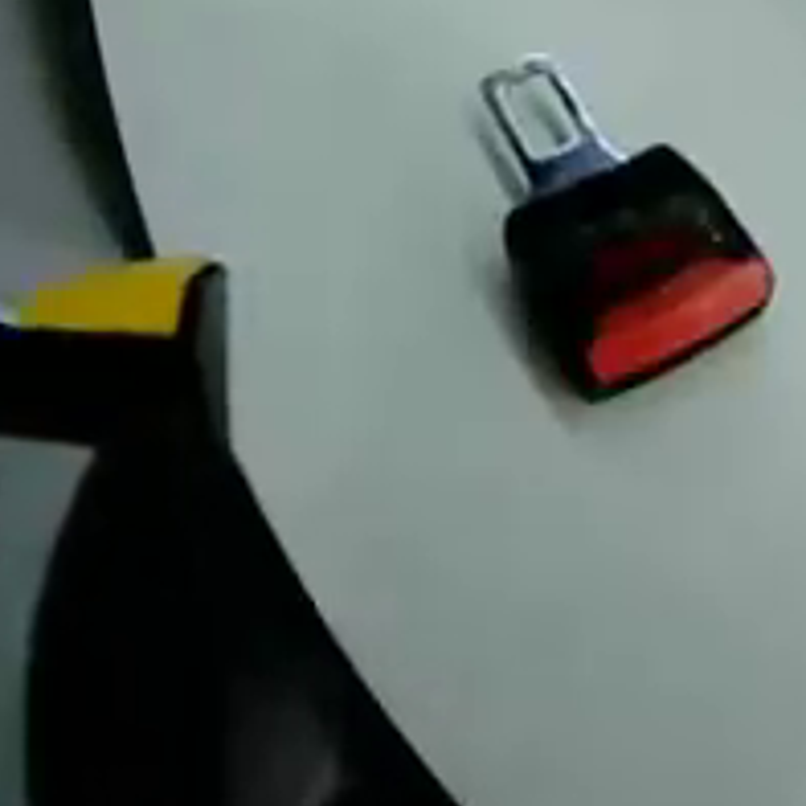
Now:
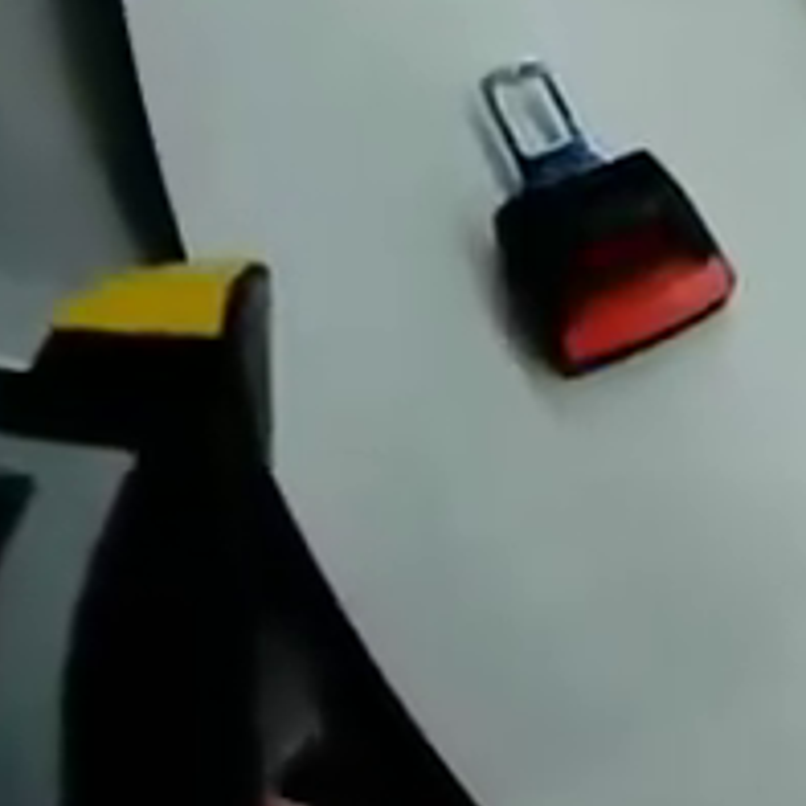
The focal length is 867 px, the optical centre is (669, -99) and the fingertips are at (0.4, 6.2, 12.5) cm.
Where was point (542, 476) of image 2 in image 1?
[569, 507]
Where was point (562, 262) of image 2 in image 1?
[581, 274]
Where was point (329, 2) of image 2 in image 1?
[314, 8]
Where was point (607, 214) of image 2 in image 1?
[628, 219]
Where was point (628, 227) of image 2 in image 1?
[652, 231]
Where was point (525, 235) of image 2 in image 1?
[538, 247]
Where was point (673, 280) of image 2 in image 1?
[706, 286]
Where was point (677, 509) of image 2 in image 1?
[725, 536]
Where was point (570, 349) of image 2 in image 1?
[596, 369]
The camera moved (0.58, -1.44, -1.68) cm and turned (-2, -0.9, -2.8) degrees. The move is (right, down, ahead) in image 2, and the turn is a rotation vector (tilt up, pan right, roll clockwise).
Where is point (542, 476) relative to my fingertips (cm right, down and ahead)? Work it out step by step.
Match in image 1: (569, 507)
Lens distortion: significant, but it mostly cancels in the depth
With the camera's turn undone = (569, 507) rotated by (2, 0.9, 2.8) degrees = (557, 457)
Shift in y = 457 − 476 = -19 px
Pixels from centre = 457 − (-99) = 556 px
Depth = (focal length × move down − pixels from centre × move ahead) / shift = (867 × (-1.44) − 556 × (-1.68)) / (-19) = (-1248.48 − (-934.08)) / (-19) = -314.4 / (-19) = 16.5 cm
Right of the camera ≈ -2.9 cm
Down from the camera ≈ 13.1 cm
Offset = (right, down, depth) − fingertips = (-2.9, 13.1, 16.5) − (0.4, 6.2, 12.5) = (-3.3, 6.9, 4.0) cm
Between the fingers? no
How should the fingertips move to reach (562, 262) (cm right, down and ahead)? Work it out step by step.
Match in image 1: (581, 274)
Lens distortion: too large to triangulate
Depth by eye ≈ 19.2 cm
Right of the camera ≈ -2.5 cm
Down from the camera ≈ 8.6 cm
Offset = (right, down, depth) − fingertips = (-2.5, 8.6, 19.2) − (0.4, 6.2, 12.5) = (-2.9, 2.4, 6.7) cm
Between the fingers? no
